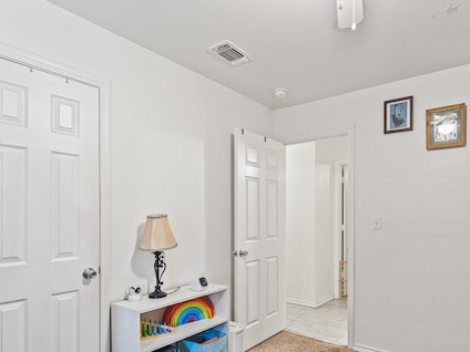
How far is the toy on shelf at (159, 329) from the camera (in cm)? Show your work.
Opposite edges: (140, 328), (174, 328)
True size ≈ 22.5 cm
Size in the image = 174 − 140 = 34 px
Focal length ≈ 320 px
Distance = focal length × true size / size in the image = 320 × 22.5 / 34 = 211.8 cm
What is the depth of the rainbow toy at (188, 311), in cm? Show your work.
Opposite edges: (163, 317), (213, 306)
True size ≈ 38.1 cm
Size in the image = √((213 − 163)² + (317 − 306)²) = 51 px
Distance = focal length × true size / size in the image = 320 × 38.1 / 51 = 239.1 cm
